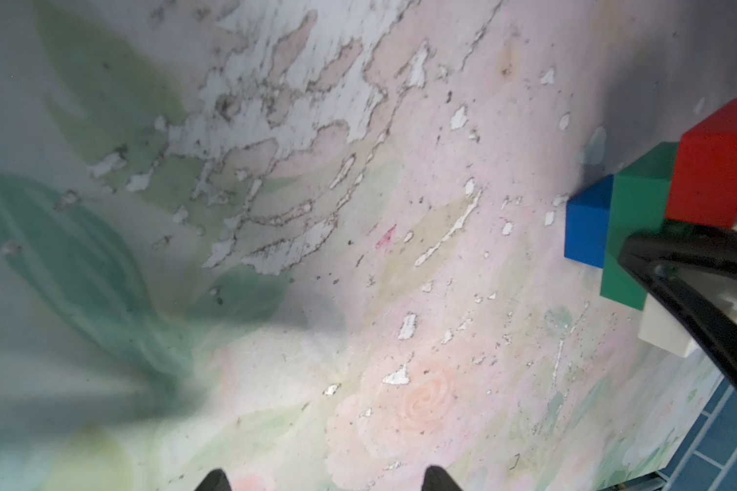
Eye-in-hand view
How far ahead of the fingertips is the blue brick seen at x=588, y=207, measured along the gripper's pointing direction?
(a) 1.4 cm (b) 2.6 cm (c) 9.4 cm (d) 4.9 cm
c

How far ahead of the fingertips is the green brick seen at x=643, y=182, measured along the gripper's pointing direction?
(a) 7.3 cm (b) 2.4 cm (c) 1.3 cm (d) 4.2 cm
a

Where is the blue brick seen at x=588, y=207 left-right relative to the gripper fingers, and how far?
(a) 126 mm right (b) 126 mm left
a

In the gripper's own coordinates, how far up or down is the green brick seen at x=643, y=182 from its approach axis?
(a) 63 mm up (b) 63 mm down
a

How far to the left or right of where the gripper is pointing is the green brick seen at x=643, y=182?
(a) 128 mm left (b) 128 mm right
b

